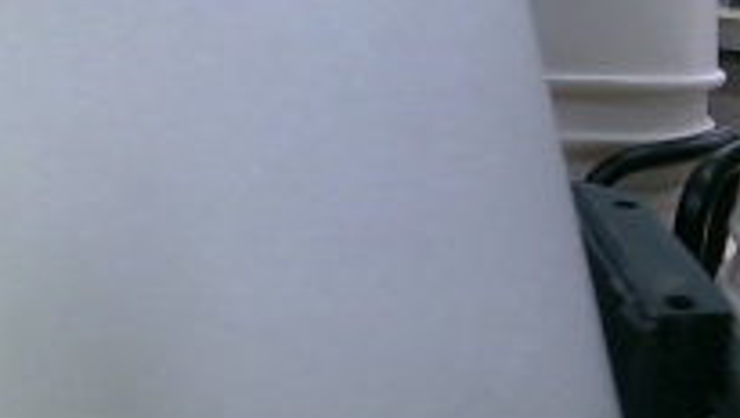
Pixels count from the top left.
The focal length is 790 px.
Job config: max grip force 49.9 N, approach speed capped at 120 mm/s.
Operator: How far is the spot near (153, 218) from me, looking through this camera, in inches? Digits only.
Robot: 2.3
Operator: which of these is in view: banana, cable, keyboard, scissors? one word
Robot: Cable
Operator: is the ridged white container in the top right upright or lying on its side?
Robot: Looks upright
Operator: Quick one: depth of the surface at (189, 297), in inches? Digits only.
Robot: 2.2
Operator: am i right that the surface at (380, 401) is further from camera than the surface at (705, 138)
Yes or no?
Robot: No.
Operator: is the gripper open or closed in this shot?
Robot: Can't tell, no clear pair of gripper fingers is visible in this view.
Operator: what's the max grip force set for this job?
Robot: 49.9 N
